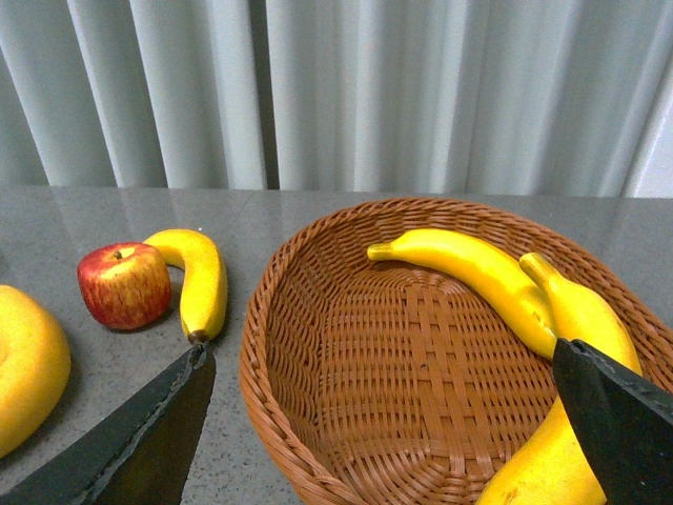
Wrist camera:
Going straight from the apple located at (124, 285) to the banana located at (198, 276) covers 0.06 metres.
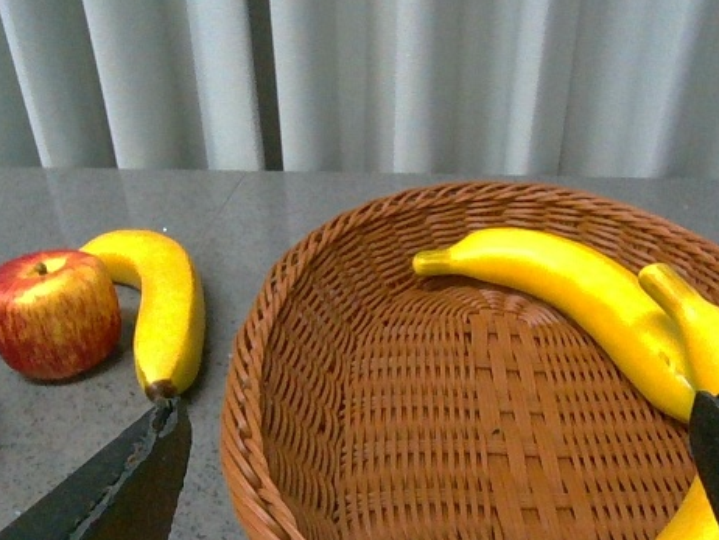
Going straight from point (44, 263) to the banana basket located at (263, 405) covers 0.18 metres.
